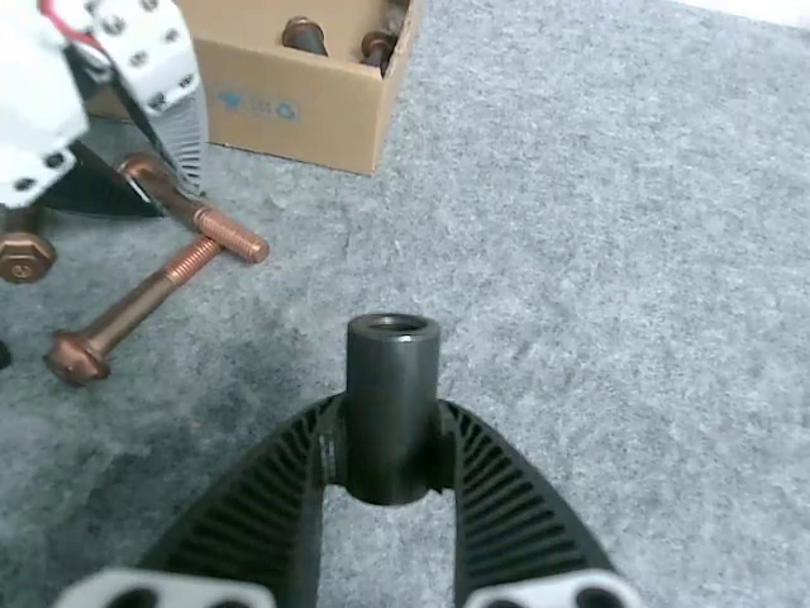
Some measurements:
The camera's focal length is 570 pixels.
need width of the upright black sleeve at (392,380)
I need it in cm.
1.8 centimeters.
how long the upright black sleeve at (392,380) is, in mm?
40 millimeters.
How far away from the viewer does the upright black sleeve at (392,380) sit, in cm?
11.1 centimeters.
